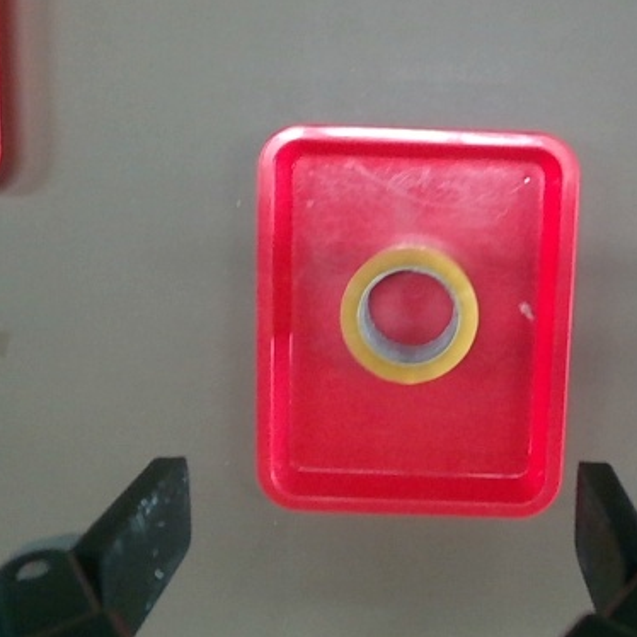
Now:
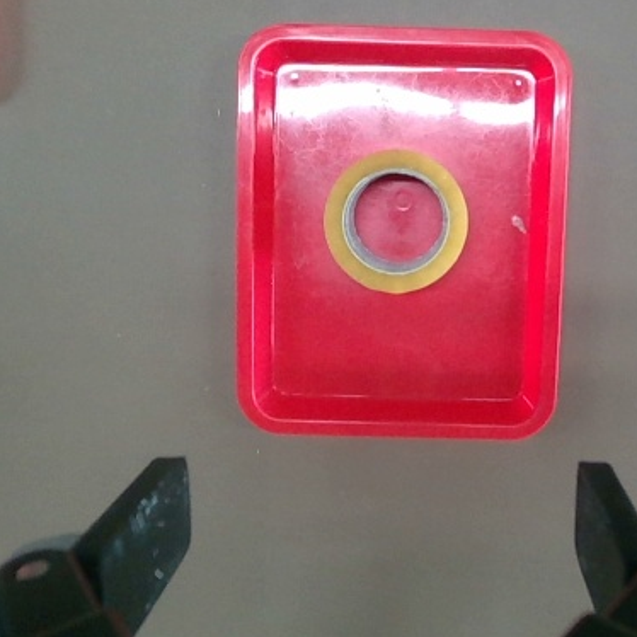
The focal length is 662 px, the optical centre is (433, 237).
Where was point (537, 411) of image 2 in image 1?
[543, 489]
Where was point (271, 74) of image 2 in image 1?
[289, 169]
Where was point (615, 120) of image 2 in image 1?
[621, 212]
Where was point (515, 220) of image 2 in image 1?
[523, 308]
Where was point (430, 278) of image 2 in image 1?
[441, 369]
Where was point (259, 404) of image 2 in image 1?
[277, 480]
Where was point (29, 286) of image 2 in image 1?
[58, 367]
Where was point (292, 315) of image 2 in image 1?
[308, 397]
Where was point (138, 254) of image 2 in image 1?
[162, 337]
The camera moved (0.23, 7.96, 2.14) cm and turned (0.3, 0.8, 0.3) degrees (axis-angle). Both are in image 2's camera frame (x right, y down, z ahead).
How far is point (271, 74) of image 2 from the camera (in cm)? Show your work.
In image 1: (289, 169)
Lens distortion: small
Without the rotation = (289, 169) rotated by (-0.3, -0.8, -0.3) degrees = (279, 173)
Shift in y = 173 - 74 = 99 px
Pixels from centre = 173 - 237 = -64 px
Depth = (focal length · move down - pixels from centre · move ahead) / shift = (662 · 7.96 - (-64) · 2.14) / 99 = (5269.52 - (-136.96)) / 99 = 5406.48 / 99 = 54.6 cm
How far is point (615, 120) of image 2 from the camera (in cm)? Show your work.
In image 1: (621, 212)
Lens distortion: small
Without the rotation = (621, 212) rotated by (-0.3, -0.8, -0.3) degrees = (611, 215)
Shift in y = 215 - 120 = 95 px
Pixels from centre = 215 - 237 = -22 px
Depth = (focal length · move down - pixels from centre · move ahead) / shift = (662 · 7.96 - (-22) · 2.14) / 95 = (5269.52 - (-47.08)) / 95 = 5316.6 / 95 = 56.0 cm
